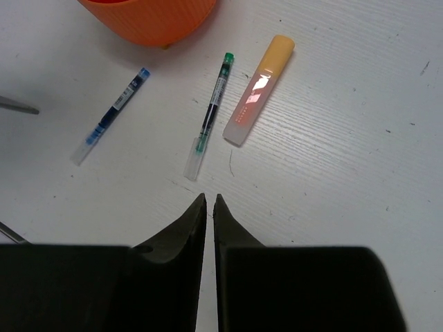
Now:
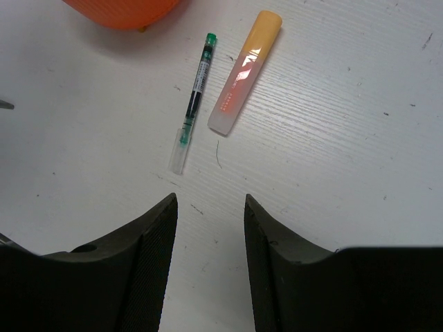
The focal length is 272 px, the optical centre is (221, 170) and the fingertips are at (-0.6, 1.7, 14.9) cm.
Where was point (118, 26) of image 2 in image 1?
[144, 43]
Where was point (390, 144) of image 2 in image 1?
[391, 158]
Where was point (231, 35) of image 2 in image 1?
[247, 55]
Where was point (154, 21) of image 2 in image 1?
[178, 39]
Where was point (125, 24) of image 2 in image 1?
[152, 41]
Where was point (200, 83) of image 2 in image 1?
[217, 97]
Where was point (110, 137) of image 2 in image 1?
[128, 144]
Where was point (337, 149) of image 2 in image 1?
[343, 161]
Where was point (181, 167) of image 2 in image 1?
[195, 174]
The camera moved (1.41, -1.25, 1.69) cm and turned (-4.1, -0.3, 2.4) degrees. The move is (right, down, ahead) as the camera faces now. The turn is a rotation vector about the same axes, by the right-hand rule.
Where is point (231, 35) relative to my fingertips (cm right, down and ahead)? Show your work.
Match in image 1: (247, 55)
Lens distortion: small
Without the rotation = (247, 55) rotated by (4.1, 0.3, -2.4) degrees = (244, 30)
Disparity in x = 244 - 231 = 13 px
Pixels from centre = 244 - 221 = 23 px
Depth = (focal length * move right - pixels from centre * move ahead) / disparity = (272 * 1.41 - 23 * 1.69) / 13 = (383.52 - 38.87) / 13 = 344.65 / 13 = 26.5 cm
Right of the camera = (x - centre x) * depth / focal length = (231 - 221) * 26.5 / 272 = 1.0 cm
Down from the camera = (y - centre y) * depth / focal length = (35 - 170) * 26.5 / 272 = -13.2 cm
Offset = (right, down, depth) - fingertips = (1.0, -13.2, 26.5) - (-0.6, 1.7, 14.9) = (1.6, -14.9, 11.6) cm
Between the fingers? no
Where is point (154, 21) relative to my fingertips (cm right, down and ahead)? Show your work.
Match in image 1: (178, 39)
Lens distortion: small
Without the rotation = (178, 39) rotated by (4.1, 0.3, -2.4) degrees = (172, 16)
Disparity in x = 172 - 154 = 18 px
Pixels from centre = 172 - 221 = -49 px
Depth = (focal length * move right - pixels from centre * move ahead) / disparity = (272 * 1.41 - (-49) * 1.69) / 18 = (383.52 - (-82.81)) / 18 = 466.33 / 18 = 25.9 cm
Right of the camera ≈ -6.5 cm
Down from the camera ≈ -14.4 cm
Offset = (right, down, depth) - fingertips = (-6.5, -14.4, 25.9) - (-0.6, 1.7, 14.9) = (-5.9, -16.1, 11.0) cm
Between the fingers? no
